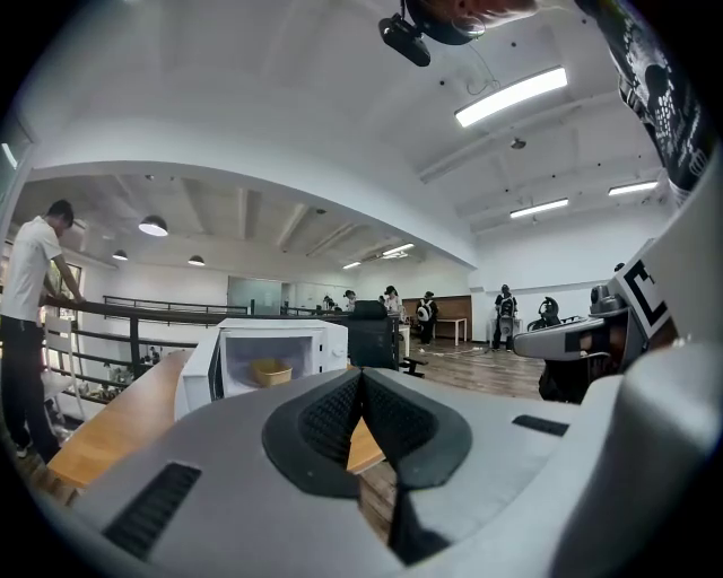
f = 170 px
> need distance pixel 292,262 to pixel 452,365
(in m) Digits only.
5.085
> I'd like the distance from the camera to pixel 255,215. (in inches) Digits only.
142.8
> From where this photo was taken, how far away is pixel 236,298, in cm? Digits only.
438.0
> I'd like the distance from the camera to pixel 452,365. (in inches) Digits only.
104.8
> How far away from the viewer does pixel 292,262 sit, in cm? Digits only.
519.6
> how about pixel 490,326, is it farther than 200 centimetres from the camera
yes
